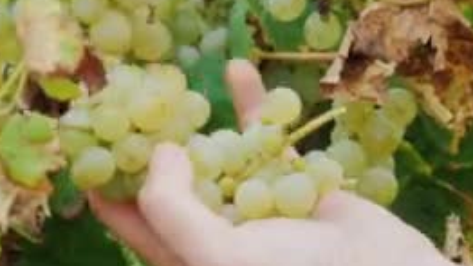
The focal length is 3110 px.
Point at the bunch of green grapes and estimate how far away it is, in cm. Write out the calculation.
Position in the image: (213, 156)
Endpoints: (65, 116), (343, 181)
Apparent size = √((343 − 65)² + (181 − 116)²) = 285 px
Actual size ≈ 9.8 cm
Depth = focal length × actual size ÷ apparent size = 3110 × 9.8 ÷ 285 = 106.9 cm
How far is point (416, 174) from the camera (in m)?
1.30
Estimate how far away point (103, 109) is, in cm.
106.0
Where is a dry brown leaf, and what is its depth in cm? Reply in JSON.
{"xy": [419, 58], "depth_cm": 116.1}
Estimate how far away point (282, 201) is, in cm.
105.9
